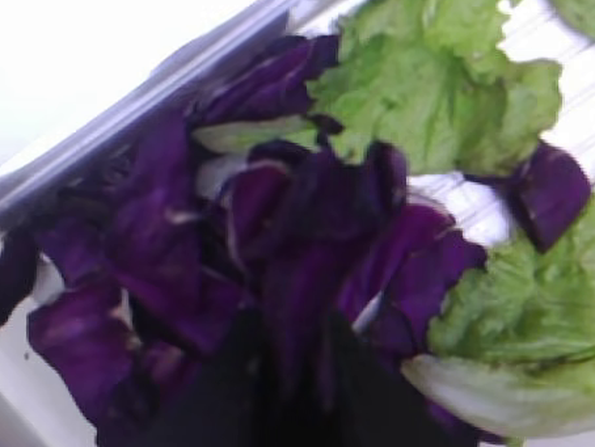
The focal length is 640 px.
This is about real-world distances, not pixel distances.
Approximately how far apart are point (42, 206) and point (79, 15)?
0.047 meters

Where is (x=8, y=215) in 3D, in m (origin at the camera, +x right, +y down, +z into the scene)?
(-0.063, -0.002, 0.139)

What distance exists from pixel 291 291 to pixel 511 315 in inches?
3.10

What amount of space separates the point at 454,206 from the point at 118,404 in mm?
96

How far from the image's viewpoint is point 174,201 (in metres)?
0.138

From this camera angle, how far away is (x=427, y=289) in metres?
0.164

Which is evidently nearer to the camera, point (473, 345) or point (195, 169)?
point (195, 169)

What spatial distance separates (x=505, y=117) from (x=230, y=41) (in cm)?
6.2

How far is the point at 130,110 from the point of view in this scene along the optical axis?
0.128 meters

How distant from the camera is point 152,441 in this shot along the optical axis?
0.075 metres

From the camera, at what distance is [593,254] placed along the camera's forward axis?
6.37 inches

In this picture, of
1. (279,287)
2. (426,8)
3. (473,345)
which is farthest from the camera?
(473,345)

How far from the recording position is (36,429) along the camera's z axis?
0.176m

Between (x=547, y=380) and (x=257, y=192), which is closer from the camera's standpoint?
(x=257, y=192)

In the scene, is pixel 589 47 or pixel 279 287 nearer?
pixel 279 287

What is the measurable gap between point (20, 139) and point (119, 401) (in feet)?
0.226

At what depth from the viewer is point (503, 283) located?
0.166 m

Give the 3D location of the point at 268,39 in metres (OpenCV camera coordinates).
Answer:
(-0.007, -0.042, 0.146)

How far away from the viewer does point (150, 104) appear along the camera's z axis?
0.131 m

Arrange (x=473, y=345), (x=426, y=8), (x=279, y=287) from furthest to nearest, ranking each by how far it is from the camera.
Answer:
(x=473, y=345), (x=426, y=8), (x=279, y=287)

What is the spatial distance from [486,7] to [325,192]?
0.063m

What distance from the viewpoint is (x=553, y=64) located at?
13.6cm

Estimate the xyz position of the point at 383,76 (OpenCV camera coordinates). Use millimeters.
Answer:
(19, -33, 144)
